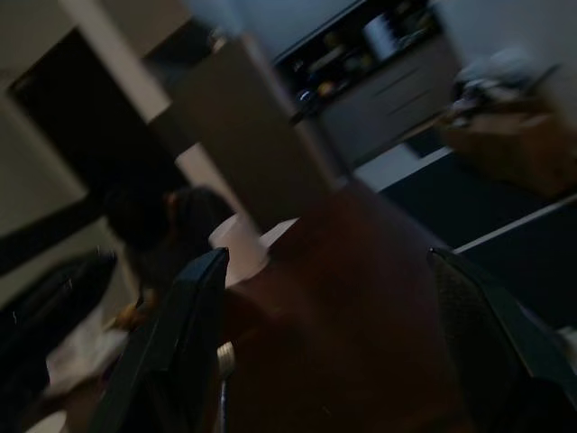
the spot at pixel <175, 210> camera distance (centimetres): 111.9
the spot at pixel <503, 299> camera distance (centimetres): 8.0
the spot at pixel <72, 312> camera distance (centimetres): 20.6
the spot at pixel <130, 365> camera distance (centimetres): 6.5
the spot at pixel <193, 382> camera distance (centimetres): 7.3
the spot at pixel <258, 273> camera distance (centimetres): 76.9
